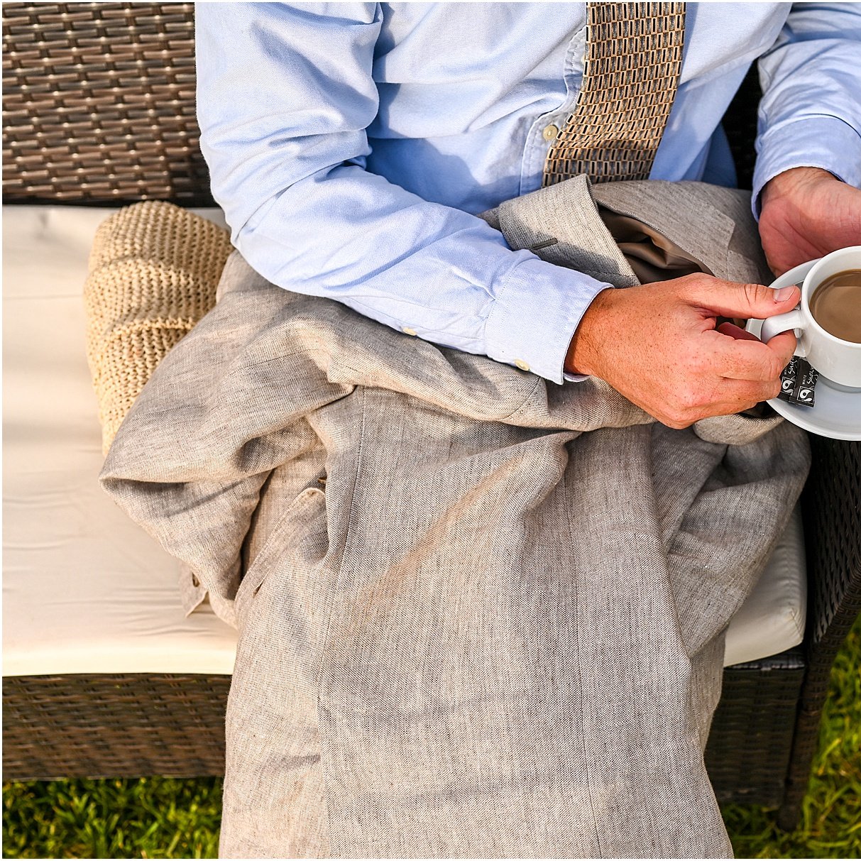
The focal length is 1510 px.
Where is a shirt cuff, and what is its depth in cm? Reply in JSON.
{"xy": [538, 317], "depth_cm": 109.2}
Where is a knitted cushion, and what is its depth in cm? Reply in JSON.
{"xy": [145, 296], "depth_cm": 128.8}
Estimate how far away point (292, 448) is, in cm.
114.4
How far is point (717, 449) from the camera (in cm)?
117.8
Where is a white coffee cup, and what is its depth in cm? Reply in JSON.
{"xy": [854, 353], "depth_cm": 102.4}
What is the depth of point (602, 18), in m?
1.127
